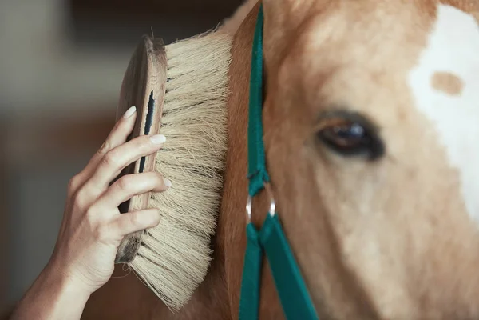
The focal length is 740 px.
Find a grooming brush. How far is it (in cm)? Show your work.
Pixel: (183, 158)
Edges: (171, 307), (183, 41)
Size in pixels = sqrt((183 - 171)^2 + (307 - 41)^2) = 266 px
Actual size ≈ 25.9 cm
Depth = focal length * actual size / size in pixels = 740 * 25.9 / 266 = 72.1 cm
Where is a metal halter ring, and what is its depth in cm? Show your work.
Pixel: (271, 202)
Edges: (246, 213), (272, 194)
Size in pixels = sqrt((272 - 246)^2 + (213 - 194)^2) = 32 px
Actual size ≈ 2.7 cm
Depth = focal length * actual size / size in pixels = 740 * 2.7 / 32 = 62.4 cm
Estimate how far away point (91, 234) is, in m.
0.682
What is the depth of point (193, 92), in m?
0.726
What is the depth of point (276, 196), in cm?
62.2
